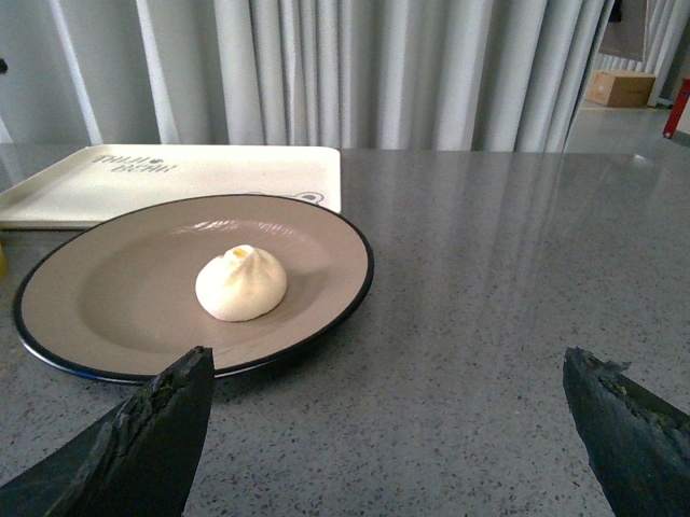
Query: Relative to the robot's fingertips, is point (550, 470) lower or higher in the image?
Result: Point (550, 470) is lower in the image.
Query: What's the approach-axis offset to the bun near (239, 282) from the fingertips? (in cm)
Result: The bun near (239, 282) is 14.5 cm ahead.
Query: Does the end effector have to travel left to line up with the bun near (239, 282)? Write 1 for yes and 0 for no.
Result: 1
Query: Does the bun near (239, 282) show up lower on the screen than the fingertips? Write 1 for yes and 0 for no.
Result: 0.
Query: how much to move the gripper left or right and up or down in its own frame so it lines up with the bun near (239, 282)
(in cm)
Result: The gripper should go 7.3 cm left and 7.2 cm down.
